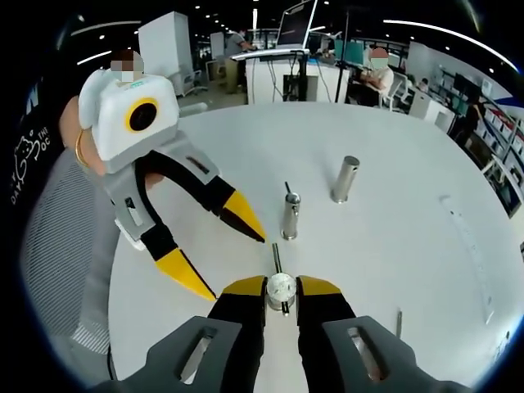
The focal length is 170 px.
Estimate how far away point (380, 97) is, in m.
1.575
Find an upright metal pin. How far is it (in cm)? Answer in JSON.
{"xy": [280, 291], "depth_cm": 9.8}
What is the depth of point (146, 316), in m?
0.122
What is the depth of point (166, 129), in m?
0.113
